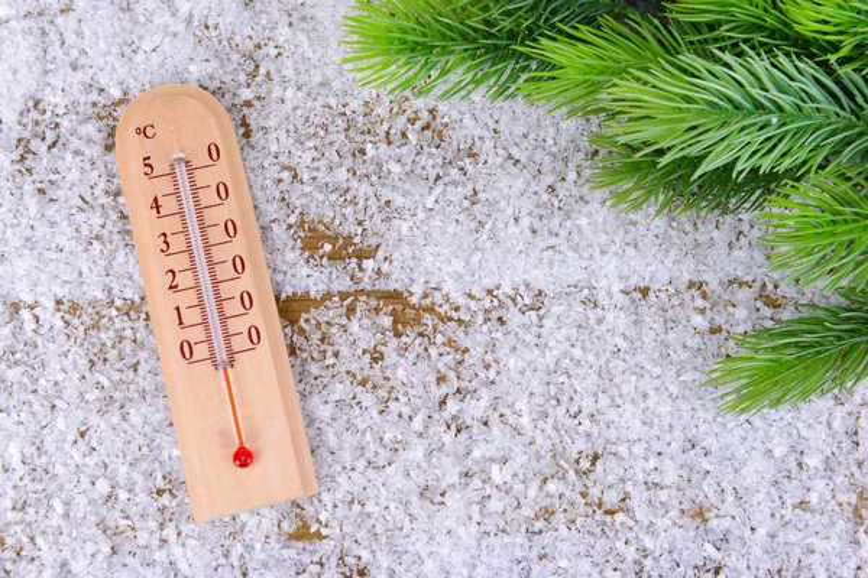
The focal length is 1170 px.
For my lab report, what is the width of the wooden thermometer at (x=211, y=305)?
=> 4.3 cm
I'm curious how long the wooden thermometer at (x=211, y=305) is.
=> I make the wooden thermometer at (x=211, y=305) about 15.0 cm.
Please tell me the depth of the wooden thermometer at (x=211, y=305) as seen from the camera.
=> The wooden thermometer at (x=211, y=305) sits about 41.0 cm away.
